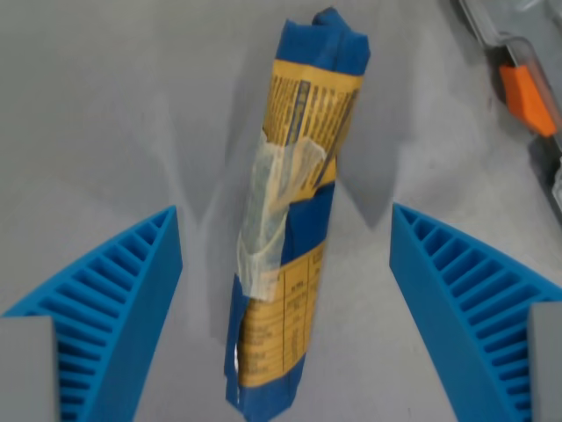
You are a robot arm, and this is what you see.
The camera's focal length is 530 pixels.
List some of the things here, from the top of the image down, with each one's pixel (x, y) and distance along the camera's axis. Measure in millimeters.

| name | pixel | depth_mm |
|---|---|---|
| clear plastic container | [530, 30] | 170 |
| blue yellow rolled wrapper | [328, 44] | 157 |

